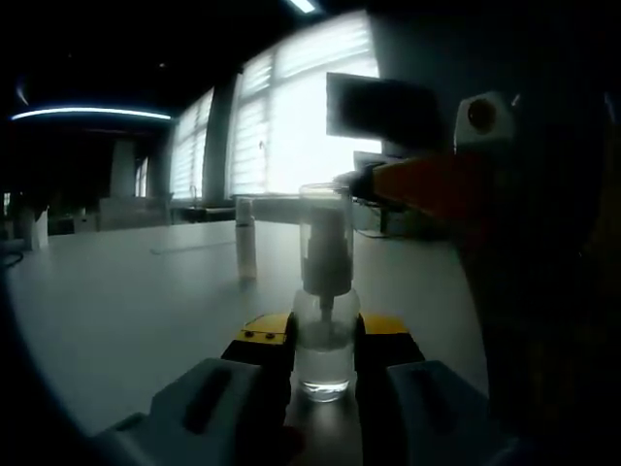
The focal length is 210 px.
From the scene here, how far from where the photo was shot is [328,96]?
2.883 feet

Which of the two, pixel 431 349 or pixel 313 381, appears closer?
pixel 313 381

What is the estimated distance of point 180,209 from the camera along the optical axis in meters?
2.101

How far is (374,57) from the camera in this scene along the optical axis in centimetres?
115.4

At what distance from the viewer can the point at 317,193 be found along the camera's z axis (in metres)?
0.084

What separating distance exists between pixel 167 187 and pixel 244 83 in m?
2.711

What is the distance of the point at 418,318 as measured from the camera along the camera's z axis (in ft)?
0.592

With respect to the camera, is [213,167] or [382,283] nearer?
[382,283]

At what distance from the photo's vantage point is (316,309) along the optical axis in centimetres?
8.8

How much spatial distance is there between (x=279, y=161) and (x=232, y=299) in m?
1.657

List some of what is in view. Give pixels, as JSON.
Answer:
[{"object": "clear pump bottle", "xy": [323, 358]}, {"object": "white table", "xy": [126, 311]}, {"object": "transparent cover", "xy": [325, 237]}]

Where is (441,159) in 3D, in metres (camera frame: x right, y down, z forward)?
(0.052, -0.027, 0.072)

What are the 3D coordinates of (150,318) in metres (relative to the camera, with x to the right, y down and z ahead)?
(-0.172, 0.098, 0.146)

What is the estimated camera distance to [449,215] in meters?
0.078

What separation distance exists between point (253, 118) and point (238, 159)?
1.564ft

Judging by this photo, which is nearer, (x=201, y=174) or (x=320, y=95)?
(x=320, y=95)

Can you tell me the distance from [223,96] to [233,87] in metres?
0.225

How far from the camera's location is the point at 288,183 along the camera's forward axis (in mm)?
1699
